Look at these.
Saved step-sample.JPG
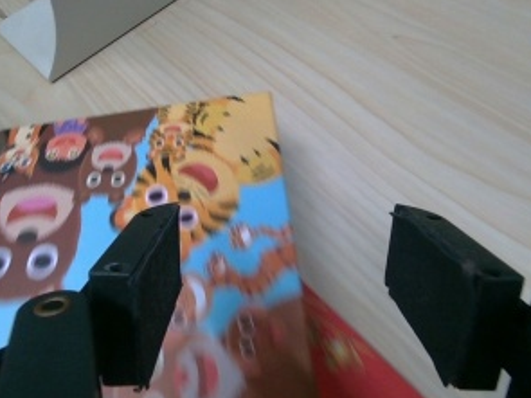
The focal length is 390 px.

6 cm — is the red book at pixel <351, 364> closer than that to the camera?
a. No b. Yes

a

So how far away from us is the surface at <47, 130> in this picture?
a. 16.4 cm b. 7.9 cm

a

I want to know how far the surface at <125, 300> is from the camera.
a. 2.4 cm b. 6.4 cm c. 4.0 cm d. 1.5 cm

b

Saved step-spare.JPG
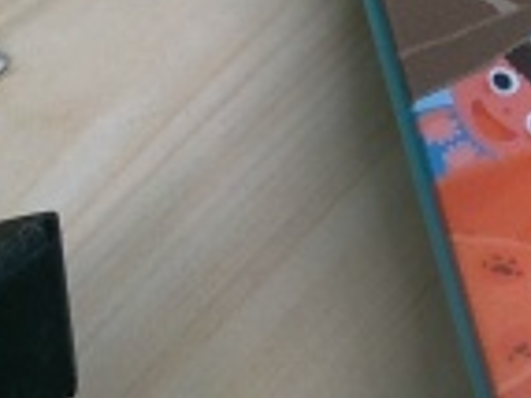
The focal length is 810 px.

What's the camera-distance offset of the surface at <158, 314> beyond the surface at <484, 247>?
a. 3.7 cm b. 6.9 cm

a

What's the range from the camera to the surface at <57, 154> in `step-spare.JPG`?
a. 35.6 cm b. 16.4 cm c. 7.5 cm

b

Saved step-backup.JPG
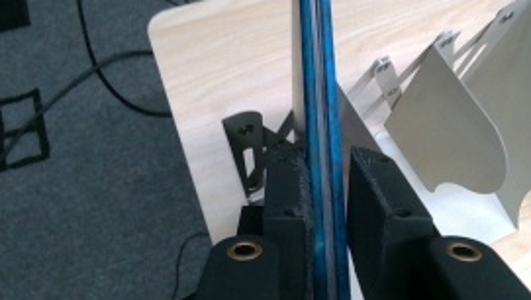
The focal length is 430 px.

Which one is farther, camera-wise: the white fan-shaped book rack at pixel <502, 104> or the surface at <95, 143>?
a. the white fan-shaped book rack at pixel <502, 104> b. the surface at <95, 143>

b

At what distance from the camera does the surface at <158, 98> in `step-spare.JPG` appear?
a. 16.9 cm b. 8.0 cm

a

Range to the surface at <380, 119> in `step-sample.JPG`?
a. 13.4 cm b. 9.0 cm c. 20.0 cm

c

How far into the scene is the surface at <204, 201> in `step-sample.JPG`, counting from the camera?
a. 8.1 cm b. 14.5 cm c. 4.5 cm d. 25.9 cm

b

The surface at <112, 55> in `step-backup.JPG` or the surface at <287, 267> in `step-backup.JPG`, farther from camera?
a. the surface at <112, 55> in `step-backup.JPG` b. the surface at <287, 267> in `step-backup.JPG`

a

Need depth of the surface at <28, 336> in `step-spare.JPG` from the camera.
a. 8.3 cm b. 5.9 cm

a

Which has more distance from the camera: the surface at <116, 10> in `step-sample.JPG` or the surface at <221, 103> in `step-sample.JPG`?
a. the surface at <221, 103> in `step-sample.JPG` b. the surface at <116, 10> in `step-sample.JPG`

b

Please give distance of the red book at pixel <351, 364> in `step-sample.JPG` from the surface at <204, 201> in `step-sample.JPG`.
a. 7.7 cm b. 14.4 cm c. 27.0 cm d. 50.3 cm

a

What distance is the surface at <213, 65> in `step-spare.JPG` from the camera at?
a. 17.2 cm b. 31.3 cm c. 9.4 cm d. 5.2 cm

a

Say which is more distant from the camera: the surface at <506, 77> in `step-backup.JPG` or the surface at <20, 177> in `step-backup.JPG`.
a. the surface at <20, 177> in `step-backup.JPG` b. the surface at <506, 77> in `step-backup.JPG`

a

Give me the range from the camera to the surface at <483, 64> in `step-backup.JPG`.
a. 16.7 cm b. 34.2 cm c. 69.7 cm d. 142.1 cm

b

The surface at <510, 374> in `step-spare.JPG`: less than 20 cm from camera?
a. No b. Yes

b

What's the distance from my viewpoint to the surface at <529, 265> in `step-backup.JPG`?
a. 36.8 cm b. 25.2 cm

a

